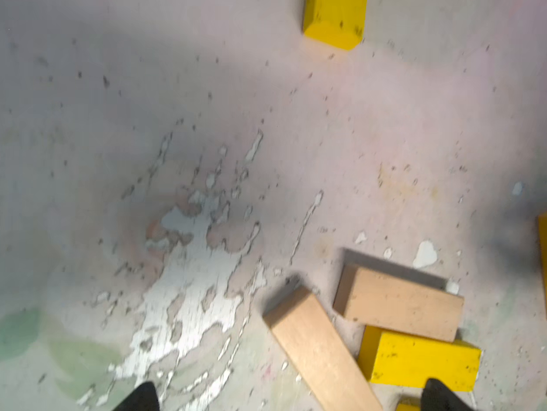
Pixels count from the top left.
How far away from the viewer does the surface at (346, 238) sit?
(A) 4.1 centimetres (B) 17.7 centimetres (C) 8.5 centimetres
B
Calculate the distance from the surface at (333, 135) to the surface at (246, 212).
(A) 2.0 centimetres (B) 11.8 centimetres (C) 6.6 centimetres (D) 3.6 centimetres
C
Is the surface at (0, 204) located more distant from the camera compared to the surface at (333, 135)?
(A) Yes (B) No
B
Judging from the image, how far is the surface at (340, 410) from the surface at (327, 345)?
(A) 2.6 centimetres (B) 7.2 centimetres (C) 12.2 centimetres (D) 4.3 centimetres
D
